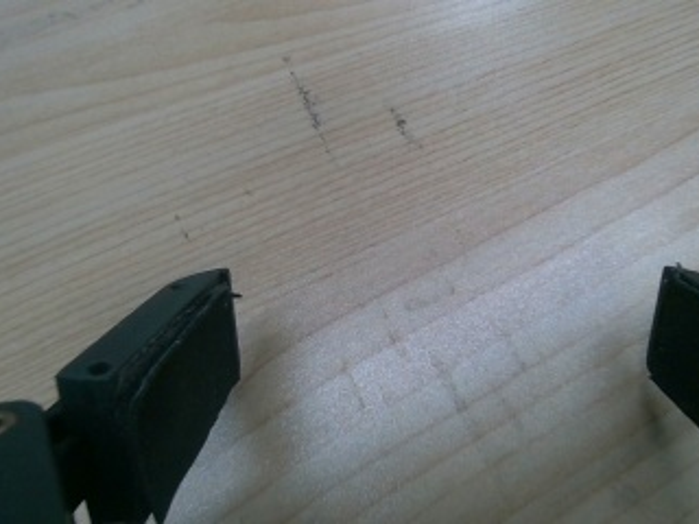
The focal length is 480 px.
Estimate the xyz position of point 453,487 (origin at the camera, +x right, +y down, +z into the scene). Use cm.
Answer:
(2.1, 4.5, 9.3)

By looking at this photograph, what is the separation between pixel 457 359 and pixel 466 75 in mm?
82

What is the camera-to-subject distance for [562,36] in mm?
135

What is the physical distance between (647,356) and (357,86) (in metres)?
0.102

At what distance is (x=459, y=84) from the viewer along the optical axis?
13.2 cm

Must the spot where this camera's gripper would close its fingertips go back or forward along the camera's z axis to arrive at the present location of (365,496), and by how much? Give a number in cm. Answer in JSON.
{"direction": "back", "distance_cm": 1.8}

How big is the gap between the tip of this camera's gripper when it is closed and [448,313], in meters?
0.007

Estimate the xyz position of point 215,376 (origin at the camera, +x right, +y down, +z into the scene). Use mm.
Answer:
(-23, 20, 83)

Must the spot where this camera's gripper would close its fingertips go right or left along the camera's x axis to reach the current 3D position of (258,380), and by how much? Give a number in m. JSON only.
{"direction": "left", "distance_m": 0.039}

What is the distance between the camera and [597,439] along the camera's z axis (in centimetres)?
9.3

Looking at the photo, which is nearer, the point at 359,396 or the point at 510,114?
the point at 359,396

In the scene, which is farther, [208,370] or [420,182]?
[420,182]

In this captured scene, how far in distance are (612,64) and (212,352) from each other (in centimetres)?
13.1

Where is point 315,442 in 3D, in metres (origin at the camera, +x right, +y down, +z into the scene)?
(-0.007, 0.038, 0.100)

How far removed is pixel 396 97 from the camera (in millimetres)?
133

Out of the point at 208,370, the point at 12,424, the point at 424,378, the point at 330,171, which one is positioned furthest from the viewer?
the point at 330,171

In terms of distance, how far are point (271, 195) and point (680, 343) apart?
96 millimetres

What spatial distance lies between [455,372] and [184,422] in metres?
0.055

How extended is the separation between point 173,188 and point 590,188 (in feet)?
0.355

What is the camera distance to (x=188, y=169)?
131 mm

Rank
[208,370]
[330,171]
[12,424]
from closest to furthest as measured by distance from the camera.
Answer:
1. [12,424]
2. [208,370]
3. [330,171]

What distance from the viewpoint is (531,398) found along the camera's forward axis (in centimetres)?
9.7

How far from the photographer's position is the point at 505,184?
0.118 metres

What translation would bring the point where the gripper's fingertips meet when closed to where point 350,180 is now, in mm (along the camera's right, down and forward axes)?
(-19, -29, 12)

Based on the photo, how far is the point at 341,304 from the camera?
0.111 m

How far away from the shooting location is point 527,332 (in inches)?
4.05

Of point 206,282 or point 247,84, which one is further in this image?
point 247,84
